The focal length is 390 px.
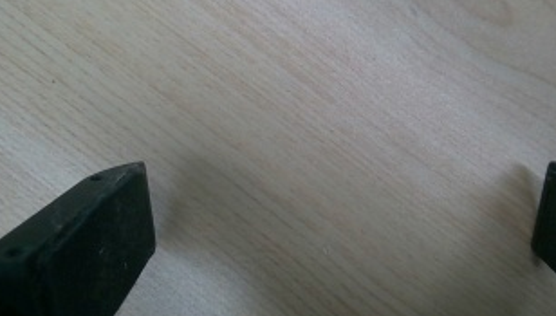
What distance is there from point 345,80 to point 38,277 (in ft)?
0.246

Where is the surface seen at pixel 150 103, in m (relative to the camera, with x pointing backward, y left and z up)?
(-0.105, 0.033, 0.014)

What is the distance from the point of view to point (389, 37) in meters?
0.098

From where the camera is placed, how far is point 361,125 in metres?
0.098

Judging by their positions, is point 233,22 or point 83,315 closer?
point 83,315

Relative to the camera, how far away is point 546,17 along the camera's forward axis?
0.093 meters

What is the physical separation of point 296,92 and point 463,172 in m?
0.046

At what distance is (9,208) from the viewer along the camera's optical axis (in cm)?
10.9

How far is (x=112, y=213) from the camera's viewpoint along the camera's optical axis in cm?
7.3

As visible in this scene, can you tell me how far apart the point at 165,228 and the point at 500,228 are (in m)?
0.085

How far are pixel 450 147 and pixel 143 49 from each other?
0.273 ft

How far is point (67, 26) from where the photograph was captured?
0.356 feet

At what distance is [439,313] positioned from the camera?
0.094 meters

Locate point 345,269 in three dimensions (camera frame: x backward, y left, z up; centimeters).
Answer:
(-9.7, -1.7, -2.8)

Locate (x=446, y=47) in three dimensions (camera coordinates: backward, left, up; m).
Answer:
(-0.096, -0.043, 0.028)

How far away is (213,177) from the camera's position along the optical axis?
0.336ft

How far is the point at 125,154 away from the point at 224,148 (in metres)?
0.026

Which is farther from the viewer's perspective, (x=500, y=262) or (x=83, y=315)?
(x=500, y=262)

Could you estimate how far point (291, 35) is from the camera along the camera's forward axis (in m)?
0.101

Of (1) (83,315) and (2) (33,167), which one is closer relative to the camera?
(1) (83,315)

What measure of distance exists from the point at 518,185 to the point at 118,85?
0.106 m
